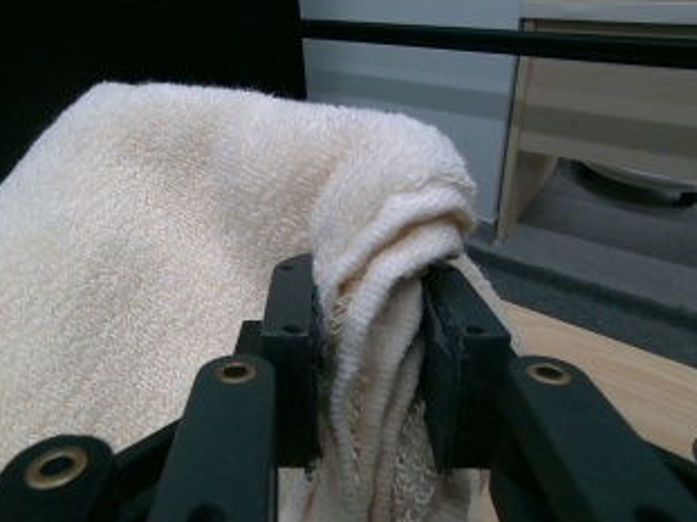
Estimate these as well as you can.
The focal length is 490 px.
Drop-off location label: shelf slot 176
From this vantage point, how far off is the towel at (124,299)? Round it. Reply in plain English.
Approximately 5 inches.

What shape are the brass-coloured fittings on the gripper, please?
They are round, like rings.

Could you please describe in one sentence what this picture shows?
A dark two-fingered gripper is pinching a folded part of a cream-coloured towel, with a wooden surface, a grey floor and some pale furniture behind it.

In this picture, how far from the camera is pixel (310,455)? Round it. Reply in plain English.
About 3 inches.

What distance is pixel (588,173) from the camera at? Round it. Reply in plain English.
Pixel (588,173) sits about 74 inches away.

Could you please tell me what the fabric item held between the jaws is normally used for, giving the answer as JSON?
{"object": "towel", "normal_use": "drying or wiping things"}

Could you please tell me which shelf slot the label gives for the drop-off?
Shelf slot 176

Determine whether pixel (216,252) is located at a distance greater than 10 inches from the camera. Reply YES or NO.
NO

